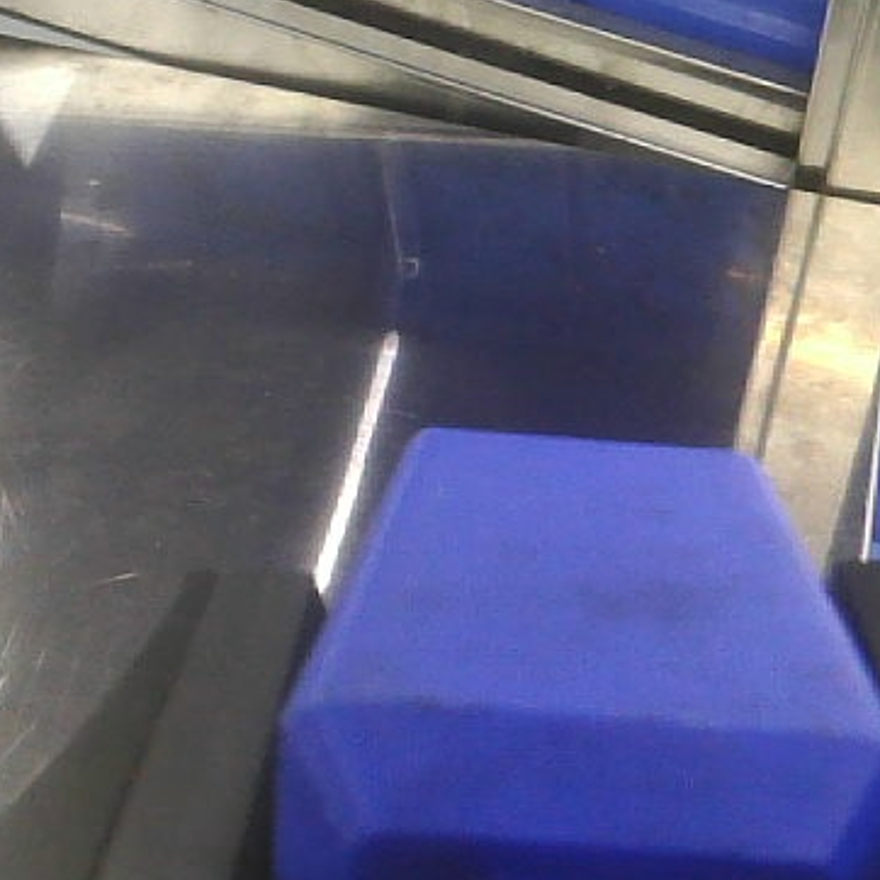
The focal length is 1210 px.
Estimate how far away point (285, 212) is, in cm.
53.5
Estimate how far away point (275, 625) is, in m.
0.098
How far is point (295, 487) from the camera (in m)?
0.404
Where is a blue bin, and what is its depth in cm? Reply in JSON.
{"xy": [589, 713], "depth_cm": 7.7}
